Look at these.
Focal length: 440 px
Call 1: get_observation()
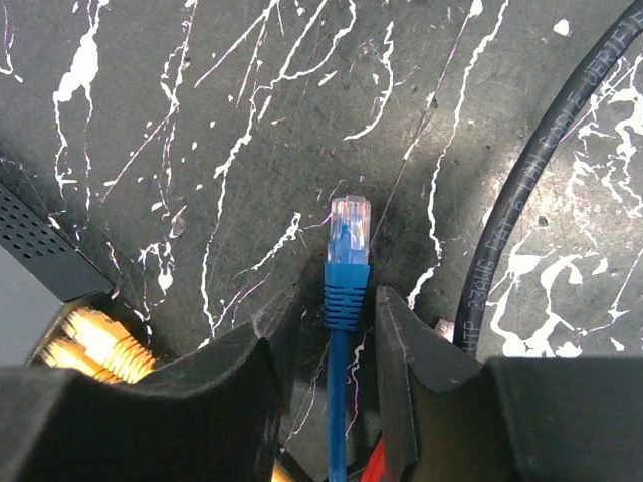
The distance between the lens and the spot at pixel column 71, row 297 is 15.9 cm.
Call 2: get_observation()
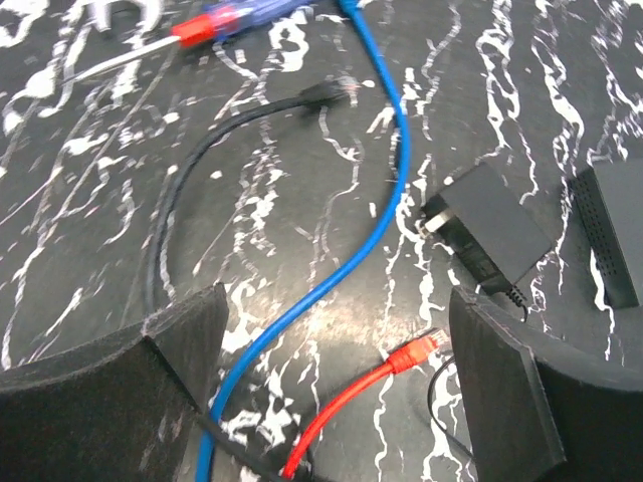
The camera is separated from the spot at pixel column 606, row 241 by 28.1 cm.
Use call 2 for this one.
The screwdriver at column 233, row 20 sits 29.5 cm from the camera.
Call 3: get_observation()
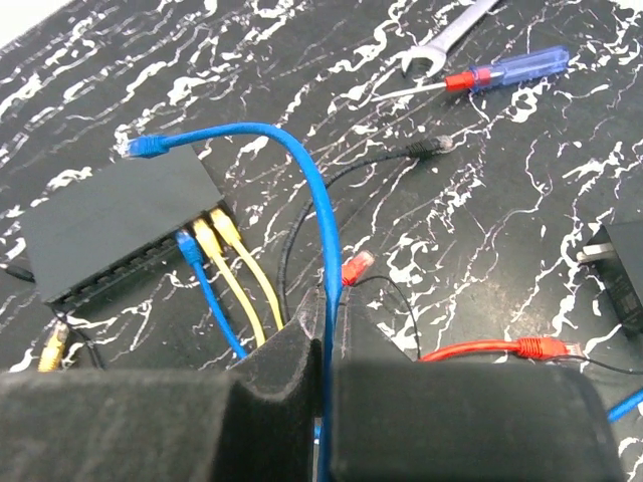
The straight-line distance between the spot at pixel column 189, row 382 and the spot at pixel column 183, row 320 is 33.3 cm.
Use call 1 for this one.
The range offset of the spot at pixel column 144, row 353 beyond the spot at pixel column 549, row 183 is 3.4 cm.
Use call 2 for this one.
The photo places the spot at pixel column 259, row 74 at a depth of 30.4 cm.
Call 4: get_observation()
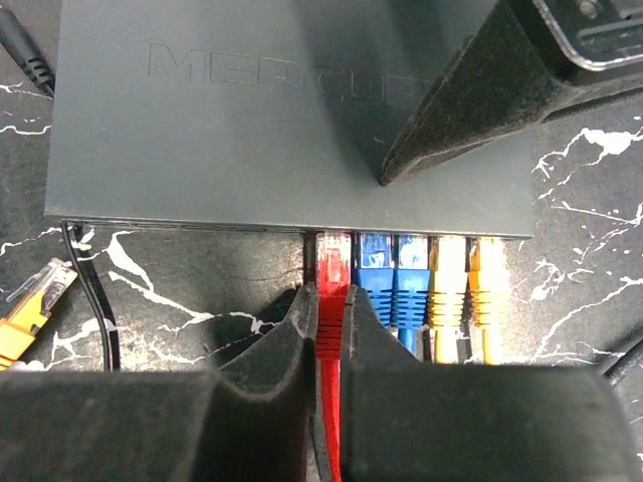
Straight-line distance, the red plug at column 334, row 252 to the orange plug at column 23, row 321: 9.4 cm.
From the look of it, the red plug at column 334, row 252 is 14.9 cm from the camera.
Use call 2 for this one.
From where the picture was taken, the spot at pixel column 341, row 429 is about 25.1 cm away.
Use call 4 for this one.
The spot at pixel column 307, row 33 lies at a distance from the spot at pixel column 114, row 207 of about 8.3 cm.
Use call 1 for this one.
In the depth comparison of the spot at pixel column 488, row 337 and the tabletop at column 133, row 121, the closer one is the spot at pixel column 488, row 337.
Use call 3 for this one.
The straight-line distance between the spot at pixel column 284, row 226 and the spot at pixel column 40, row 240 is 20.2 cm.
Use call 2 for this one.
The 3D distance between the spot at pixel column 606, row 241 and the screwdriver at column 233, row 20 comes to 29.3 cm.
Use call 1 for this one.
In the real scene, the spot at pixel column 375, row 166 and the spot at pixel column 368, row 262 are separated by 3.3 cm, point to point.
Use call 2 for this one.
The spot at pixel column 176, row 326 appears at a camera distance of 11.0 cm.
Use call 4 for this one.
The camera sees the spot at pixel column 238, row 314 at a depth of 15.7 cm.
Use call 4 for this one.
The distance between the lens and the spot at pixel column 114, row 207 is 13.0 cm.
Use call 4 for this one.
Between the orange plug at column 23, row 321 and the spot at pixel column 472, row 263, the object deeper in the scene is the spot at pixel column 472, row 263.
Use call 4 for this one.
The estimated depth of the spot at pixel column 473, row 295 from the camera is 16.1 cm.
